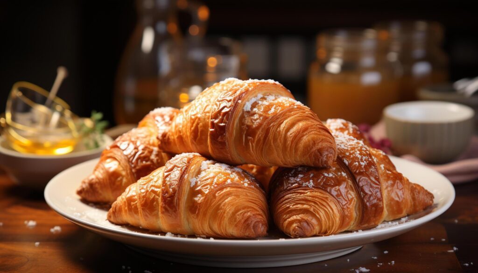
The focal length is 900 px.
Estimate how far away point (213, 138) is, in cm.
65.0
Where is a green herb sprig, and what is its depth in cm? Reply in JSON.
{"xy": [93, 130], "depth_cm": 83.9}
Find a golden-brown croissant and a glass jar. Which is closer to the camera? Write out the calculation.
Golden-brown croissant: at (250, 127), depth ≈ 65.1 cm
Glass jar: at (351, 76), depth ≈ 103.9 cm
Compare the depths: 65.1 < 103.9
Closer to the camera: golden-brown croissant
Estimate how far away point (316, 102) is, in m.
1.08
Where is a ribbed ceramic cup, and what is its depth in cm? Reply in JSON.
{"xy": [429, 129], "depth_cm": 87.4}
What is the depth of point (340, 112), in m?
1.06
